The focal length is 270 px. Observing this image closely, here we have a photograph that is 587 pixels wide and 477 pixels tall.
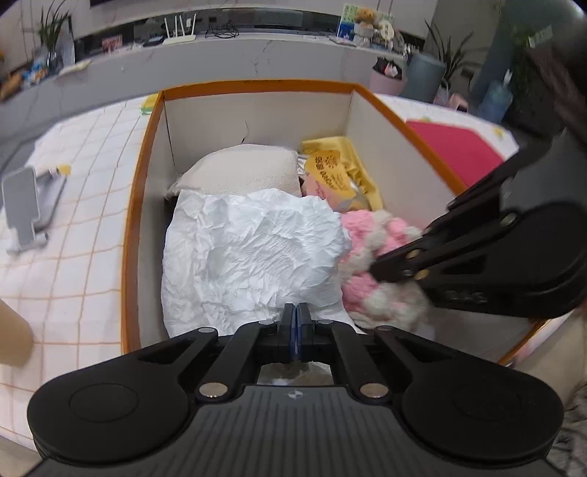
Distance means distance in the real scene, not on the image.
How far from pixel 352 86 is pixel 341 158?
88 millimetres

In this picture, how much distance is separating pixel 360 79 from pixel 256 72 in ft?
2.302

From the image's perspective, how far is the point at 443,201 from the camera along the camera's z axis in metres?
0.193

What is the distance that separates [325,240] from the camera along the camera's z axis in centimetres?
14.0

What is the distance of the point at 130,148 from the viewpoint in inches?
13.07

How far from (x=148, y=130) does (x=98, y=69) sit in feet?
5.568

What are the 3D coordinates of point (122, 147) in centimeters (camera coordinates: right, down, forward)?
(-25.6, -14.5, 33.2)

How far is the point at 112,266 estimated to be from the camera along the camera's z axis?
0.223 meters

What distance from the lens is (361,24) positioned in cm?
136.7

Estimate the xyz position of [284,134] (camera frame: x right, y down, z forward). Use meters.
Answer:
(-0.012, -0.130, 0.307)

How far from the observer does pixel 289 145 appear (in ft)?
1.053

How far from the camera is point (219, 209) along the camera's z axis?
15.6 cm

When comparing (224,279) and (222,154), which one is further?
(222,154)

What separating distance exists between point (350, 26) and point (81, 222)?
6.553ft

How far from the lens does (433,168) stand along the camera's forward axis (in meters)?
0.195

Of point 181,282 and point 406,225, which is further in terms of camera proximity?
point 406,225

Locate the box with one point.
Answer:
(257,86)

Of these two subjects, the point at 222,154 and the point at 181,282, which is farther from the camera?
the point at 222,154
